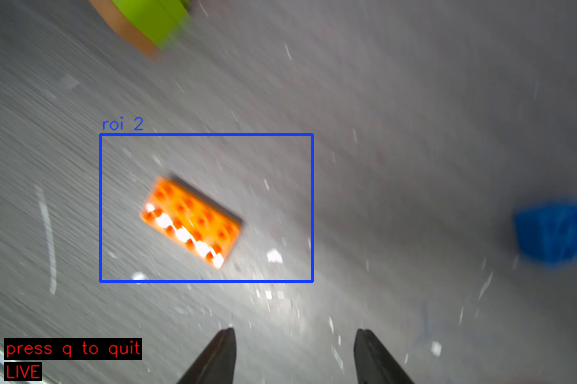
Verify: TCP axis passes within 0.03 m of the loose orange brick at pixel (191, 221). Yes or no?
No
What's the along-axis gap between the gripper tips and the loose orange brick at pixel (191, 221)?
0.076 m
